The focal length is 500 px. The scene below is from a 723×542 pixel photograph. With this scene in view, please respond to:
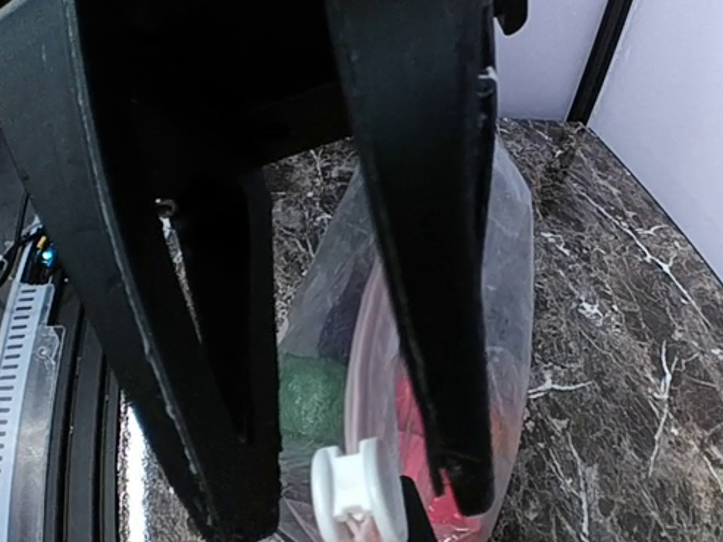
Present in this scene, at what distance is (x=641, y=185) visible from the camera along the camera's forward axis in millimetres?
718

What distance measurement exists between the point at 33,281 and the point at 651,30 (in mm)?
907

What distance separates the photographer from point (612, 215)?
623 millimetres

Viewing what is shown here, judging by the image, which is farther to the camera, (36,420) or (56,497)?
(36,420)

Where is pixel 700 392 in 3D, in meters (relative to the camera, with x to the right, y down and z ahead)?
(0.347, 0.131, 0.428)

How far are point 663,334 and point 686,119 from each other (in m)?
0.351

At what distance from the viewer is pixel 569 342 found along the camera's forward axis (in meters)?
0.463

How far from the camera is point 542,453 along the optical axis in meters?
0.378

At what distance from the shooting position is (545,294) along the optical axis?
0.505m

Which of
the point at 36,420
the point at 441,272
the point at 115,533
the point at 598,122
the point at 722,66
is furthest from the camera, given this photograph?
the point at 598,122

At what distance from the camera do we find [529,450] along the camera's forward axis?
0.379 m

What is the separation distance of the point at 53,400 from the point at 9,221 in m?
0.257

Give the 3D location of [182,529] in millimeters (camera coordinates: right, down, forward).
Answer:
(-125, 181, 306)

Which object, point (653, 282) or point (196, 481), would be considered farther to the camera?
point (653, 282)

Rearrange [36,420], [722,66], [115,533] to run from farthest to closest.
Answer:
[722,66], [36,420], [115,533]

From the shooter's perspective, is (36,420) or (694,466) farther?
(694,466)

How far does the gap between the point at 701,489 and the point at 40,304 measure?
2.074 ft

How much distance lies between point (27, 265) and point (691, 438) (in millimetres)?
681

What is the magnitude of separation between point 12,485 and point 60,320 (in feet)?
0.533

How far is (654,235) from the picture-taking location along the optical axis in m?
0.604

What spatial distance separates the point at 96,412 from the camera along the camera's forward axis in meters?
0.355

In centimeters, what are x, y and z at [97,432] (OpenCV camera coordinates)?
(-20.6, 12.8, 34.4)

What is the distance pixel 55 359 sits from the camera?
0.377 meters
